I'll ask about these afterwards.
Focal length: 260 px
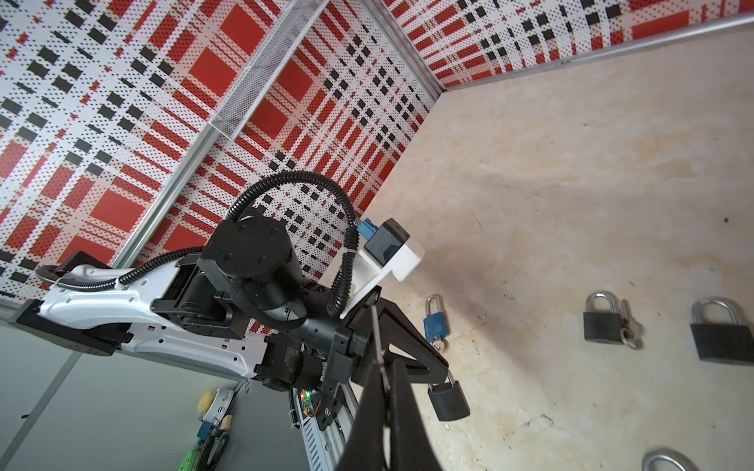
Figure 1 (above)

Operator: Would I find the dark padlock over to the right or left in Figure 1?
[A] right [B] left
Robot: A
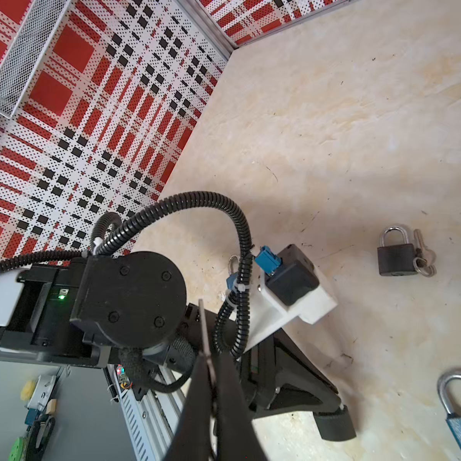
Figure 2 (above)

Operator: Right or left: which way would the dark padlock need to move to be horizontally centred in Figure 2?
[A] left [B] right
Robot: A
